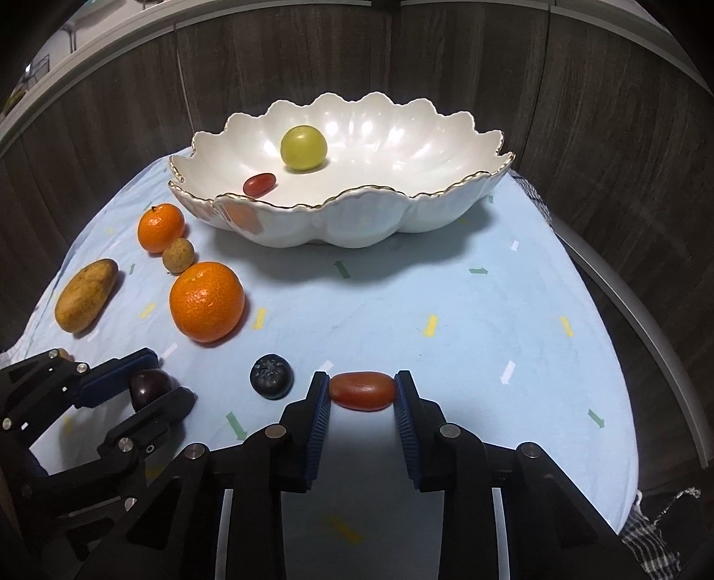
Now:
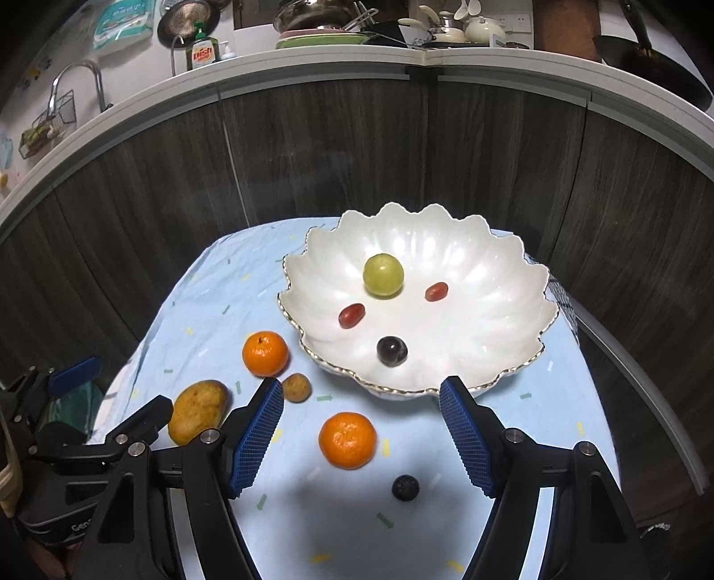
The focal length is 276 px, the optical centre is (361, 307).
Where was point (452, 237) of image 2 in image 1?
[394, 119]
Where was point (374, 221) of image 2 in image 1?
[305, 109]
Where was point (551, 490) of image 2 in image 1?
[528, 414]
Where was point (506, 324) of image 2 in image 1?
hidden
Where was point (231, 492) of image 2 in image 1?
on the gripper
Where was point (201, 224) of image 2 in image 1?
[151, 147]
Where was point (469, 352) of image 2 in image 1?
hidden
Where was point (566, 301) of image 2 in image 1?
[537, 196]
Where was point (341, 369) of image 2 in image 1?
[201, 198]
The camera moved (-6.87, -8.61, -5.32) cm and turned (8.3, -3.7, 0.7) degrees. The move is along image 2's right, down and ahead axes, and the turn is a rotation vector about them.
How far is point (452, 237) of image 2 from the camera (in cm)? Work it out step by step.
In image 1: (394, 119)
Lens distortion: too large to triangulate
Estimated depth ≈ 34.9 cm
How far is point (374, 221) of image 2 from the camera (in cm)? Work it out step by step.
In image 1: (305, 109)
Lens distortion: too large to triangulate
Estimated depth ≈ 36.2 cm
